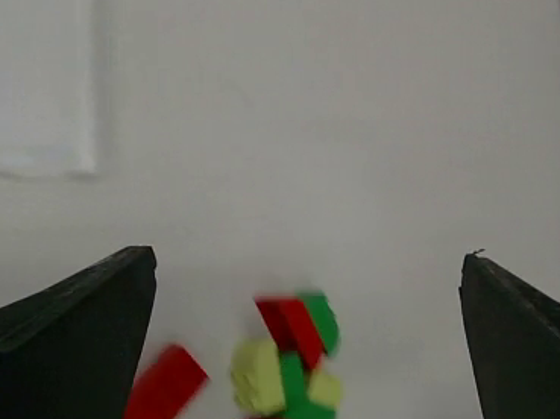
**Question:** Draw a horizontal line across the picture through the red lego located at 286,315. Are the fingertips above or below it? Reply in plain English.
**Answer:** The fingertips appear above the red lego located at 286,315 in the picture.

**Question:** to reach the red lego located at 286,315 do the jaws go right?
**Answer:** No

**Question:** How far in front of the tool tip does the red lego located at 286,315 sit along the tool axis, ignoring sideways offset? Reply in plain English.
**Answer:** Ignoring sideways offset, the red lego located at 286,315 is ahead of the fingertips along the tool axis by 12.4 cm.

